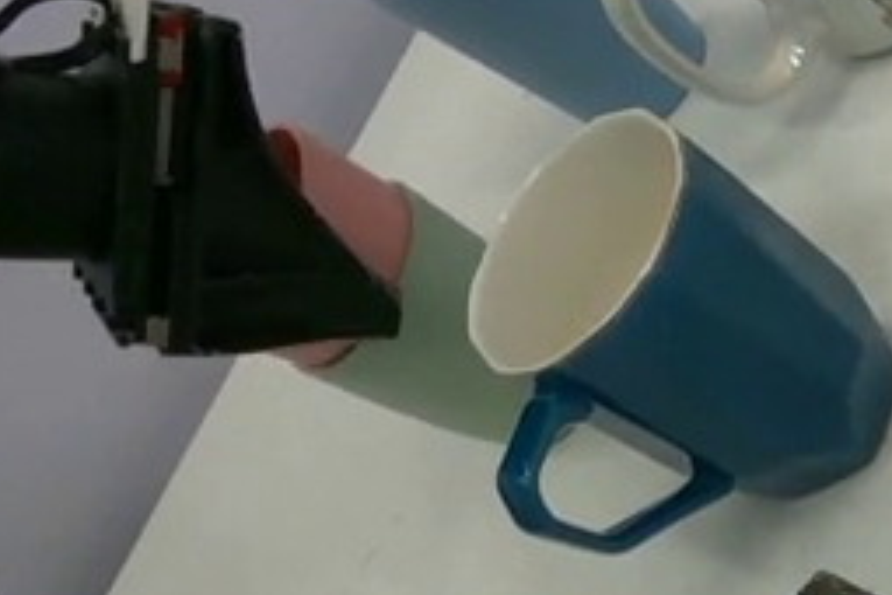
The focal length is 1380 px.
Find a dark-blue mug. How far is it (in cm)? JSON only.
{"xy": [662, 306], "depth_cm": 34.7}
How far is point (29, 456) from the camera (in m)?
0.84
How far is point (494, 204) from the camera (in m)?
0.66
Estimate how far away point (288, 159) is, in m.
0.45
